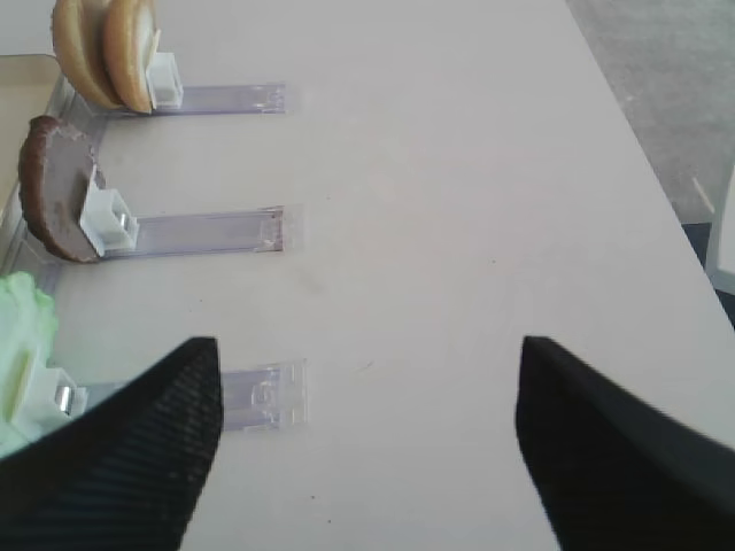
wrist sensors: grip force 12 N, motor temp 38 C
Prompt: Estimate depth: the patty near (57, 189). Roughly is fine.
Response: Roughly 12 in from the viewpoint.

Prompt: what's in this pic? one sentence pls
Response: Toy burger parts attached to white blocks and clear strips on a pale tabletop, with two dark gripper fingers in the foreground.

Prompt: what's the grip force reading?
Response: 12 N

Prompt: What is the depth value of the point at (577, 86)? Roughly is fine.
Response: The camera is 18 in from the point at (577, 86).

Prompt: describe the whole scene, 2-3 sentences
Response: A pale tabletop has burger-style pieces down its left side: tan bun pieces, a brown patty and something light green, with white blocks and clear strips beside them. The middle of the table is empty, and a grey floor shows at the upper right. Two blurry dark gripper fingers reach in from the bottom.

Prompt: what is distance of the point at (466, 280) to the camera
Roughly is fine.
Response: Around 14 in.

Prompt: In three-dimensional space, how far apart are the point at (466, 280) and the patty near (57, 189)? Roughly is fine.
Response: 9 in or so.

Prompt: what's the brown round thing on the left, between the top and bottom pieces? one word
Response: patty

